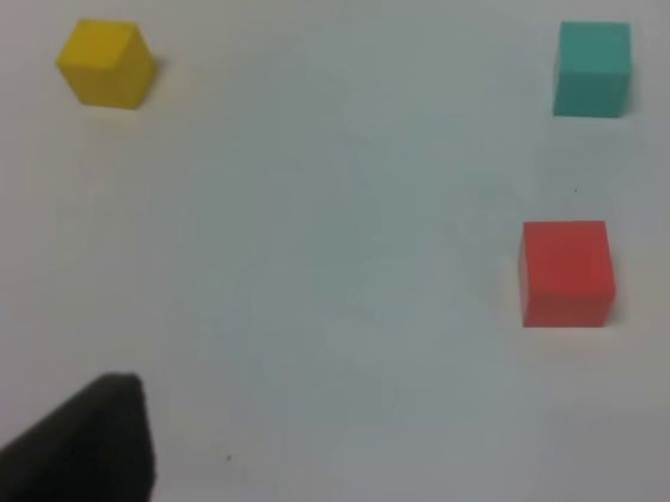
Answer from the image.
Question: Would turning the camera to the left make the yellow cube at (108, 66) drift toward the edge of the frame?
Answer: no

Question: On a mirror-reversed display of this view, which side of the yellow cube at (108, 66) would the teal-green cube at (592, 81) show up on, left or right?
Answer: left

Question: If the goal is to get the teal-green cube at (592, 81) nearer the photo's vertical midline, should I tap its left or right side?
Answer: right

